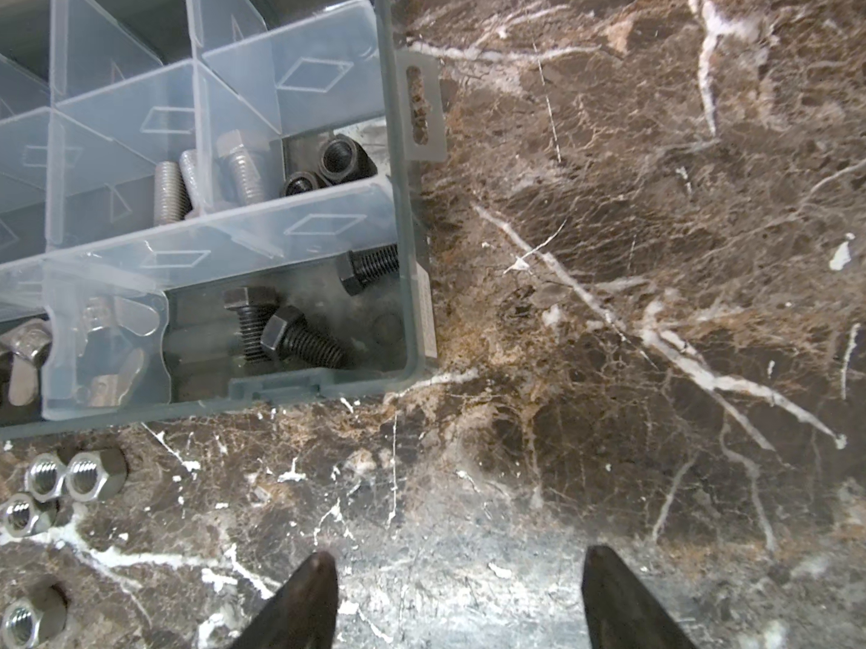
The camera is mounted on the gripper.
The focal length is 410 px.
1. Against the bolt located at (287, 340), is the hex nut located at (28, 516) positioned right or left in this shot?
left
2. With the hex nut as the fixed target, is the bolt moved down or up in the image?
down
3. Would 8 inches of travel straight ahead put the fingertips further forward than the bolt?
Yes.
